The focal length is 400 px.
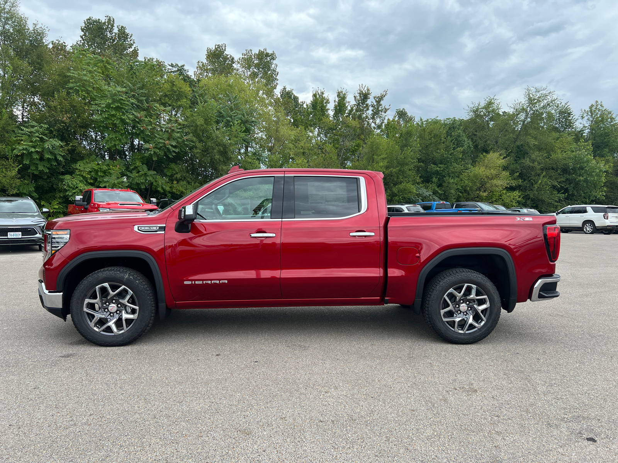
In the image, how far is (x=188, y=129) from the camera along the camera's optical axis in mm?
25750

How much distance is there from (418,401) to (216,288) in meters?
2.23

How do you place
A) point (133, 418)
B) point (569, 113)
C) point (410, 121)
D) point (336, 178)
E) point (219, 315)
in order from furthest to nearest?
point (569, 113) → point (410, 121) → point (219, 315) → point (336, 178) → point (133, 418)

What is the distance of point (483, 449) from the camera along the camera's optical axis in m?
2.45

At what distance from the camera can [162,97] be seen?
91.9ft

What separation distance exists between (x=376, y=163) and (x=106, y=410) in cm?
3462

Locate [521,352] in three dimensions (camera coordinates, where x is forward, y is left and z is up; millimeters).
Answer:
(4133, -2176, -1238)

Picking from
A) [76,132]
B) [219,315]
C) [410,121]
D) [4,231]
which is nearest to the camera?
[219,315]

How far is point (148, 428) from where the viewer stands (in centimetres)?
264

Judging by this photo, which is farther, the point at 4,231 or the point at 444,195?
the point at 444,195

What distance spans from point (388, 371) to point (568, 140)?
54259mm

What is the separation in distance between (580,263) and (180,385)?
1107 centimetres

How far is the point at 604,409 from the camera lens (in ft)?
9.61

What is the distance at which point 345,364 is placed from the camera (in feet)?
12.4

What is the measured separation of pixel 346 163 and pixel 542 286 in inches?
1481

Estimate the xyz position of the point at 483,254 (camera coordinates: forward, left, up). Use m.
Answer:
(4.46, -1.94, -0.25)

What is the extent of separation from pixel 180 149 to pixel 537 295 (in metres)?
24.3

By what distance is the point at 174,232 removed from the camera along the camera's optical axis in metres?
4.17

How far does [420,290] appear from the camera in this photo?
14.2 feet

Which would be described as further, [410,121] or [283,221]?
[410,121]

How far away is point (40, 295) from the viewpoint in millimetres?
4215

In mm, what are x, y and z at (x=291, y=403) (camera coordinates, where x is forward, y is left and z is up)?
(2996, 131, -1282)

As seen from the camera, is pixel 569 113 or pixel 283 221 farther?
pixel 569 113
